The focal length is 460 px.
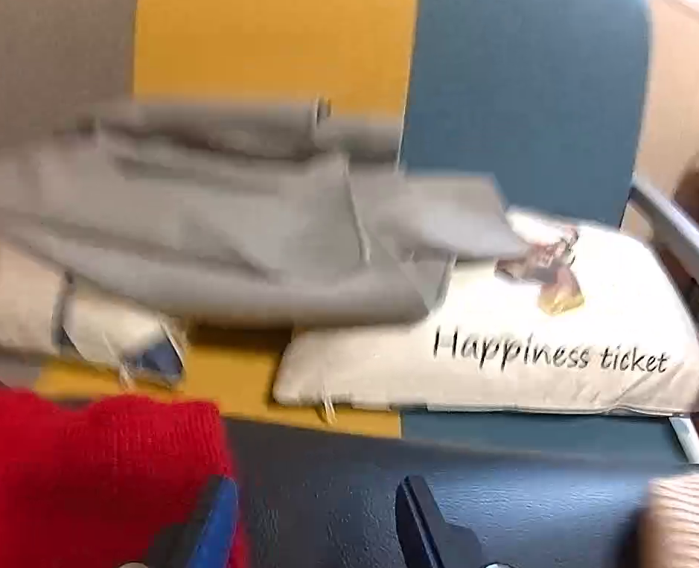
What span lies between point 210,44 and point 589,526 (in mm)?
593

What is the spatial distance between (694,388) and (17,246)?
0.812 meters

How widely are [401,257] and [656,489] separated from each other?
296 mm

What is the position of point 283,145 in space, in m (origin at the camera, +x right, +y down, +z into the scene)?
(-0.074, -0.164, 0.522)

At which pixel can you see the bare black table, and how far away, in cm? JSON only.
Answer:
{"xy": [524, 506], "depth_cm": 16.1}

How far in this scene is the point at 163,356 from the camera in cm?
38.2

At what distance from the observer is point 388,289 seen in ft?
1.286

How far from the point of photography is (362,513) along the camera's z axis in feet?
0.510

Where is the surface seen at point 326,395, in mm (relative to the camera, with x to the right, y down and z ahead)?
(-18, 88, 357)

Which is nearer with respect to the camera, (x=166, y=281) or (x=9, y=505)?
(x=9, y=505)

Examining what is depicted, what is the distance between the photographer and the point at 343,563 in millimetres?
138

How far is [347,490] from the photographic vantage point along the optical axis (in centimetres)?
16.3

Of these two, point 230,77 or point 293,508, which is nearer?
point 293,508

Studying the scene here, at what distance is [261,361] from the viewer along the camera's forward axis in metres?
0.387

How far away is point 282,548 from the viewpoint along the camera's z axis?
14.1 centimetres

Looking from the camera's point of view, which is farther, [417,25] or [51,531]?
[417,25]

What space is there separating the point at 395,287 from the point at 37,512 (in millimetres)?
317

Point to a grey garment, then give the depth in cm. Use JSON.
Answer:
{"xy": [204, 231], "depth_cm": 45.0}

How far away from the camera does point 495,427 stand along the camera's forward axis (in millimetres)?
355
